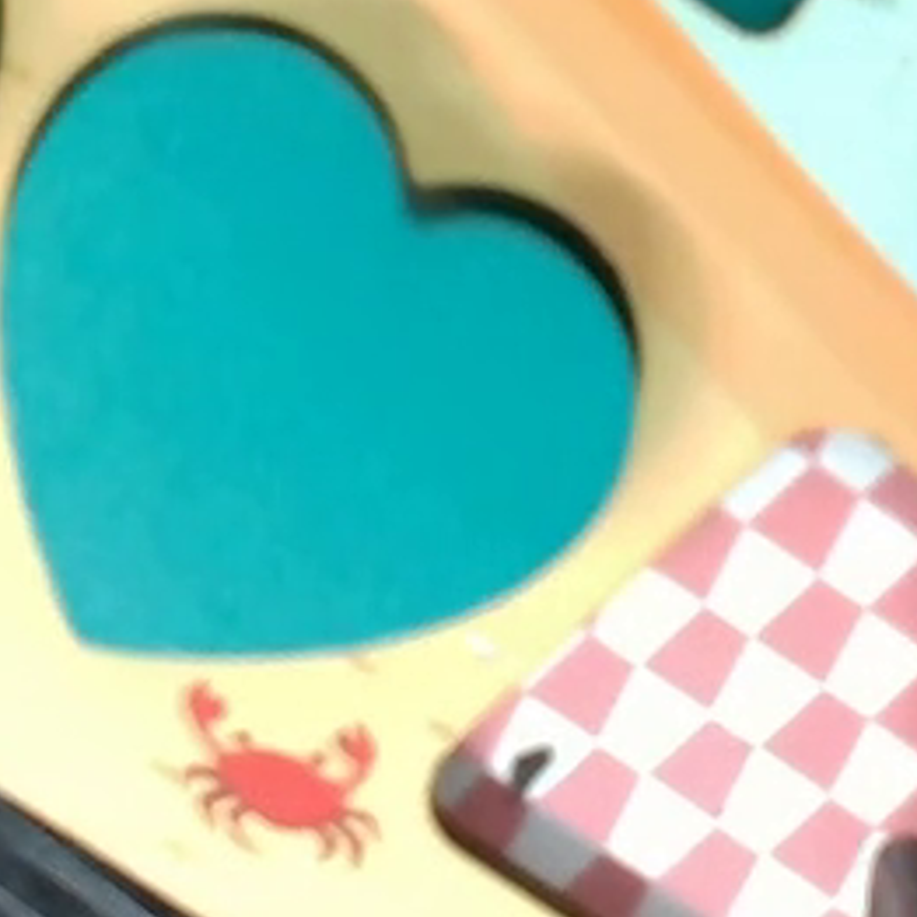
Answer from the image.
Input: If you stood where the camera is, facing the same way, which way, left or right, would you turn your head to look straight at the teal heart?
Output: left
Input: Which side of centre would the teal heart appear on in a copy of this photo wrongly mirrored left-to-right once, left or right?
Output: right
